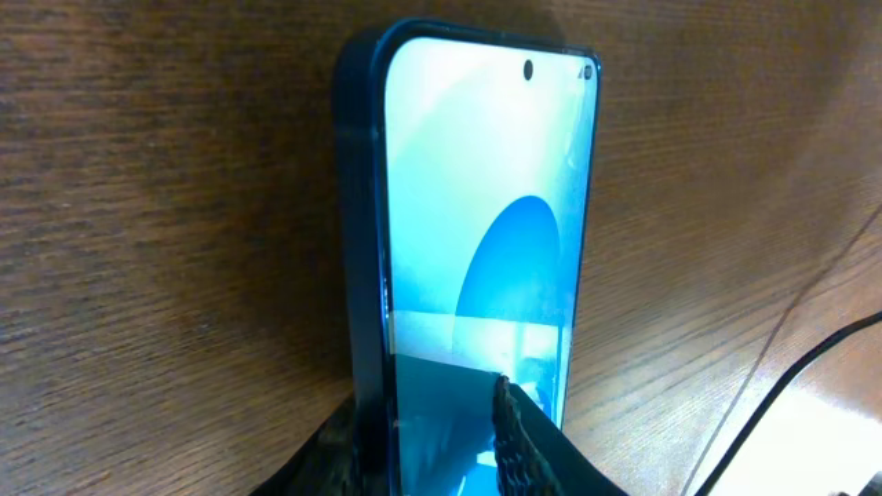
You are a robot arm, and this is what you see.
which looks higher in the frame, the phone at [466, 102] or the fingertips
the phone at [466, 102]

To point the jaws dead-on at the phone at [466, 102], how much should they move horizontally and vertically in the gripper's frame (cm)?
0.5 to the right, 6.1 up

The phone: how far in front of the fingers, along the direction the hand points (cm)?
0.6

